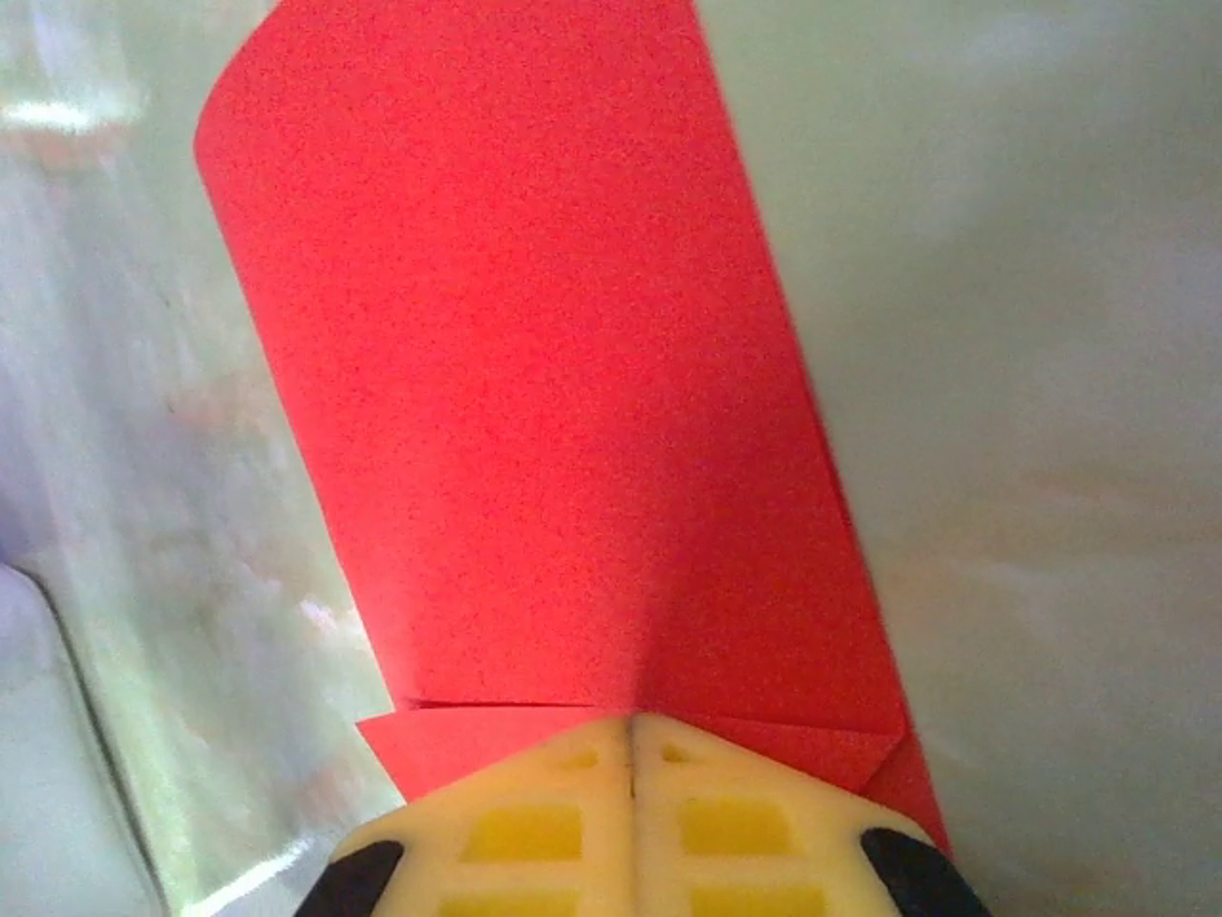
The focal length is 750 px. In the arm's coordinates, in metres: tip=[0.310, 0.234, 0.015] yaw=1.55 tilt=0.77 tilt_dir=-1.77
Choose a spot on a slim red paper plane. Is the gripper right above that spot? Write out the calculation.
Slim red paper plane: at (485, 209)
Going straight down, the gripper lands at: (643, 741)
Offset right in the picture ≈ -0.019 m
Offset up in the picture ≈ 0.065 m
Picture right, in the arm's axes = (cos(yaw), sin(yaw)) = (cos(1.55), sin(1.55)) = (0.021, 1.000)
Picture up, in the arm's axes = (-sin(yaw), cos(yaw)) = (-1.000, 0.021)
Move = offset right × picture right + offset up × picture up = -0.019 × (0.021, 1.000) + 0.065 × (-1.000, 0.021) = (-0.065, -0.018) m
Goal = tip + move = (0.310, 0.234) + (-0.065, -0.018) = (0.245, 0.216) m
Distance to move = √((-0.065)² + (-0.018)²) = 0.067 m
Lined up (within 0.02 m)? 0.067 ≥ 0.02, so no
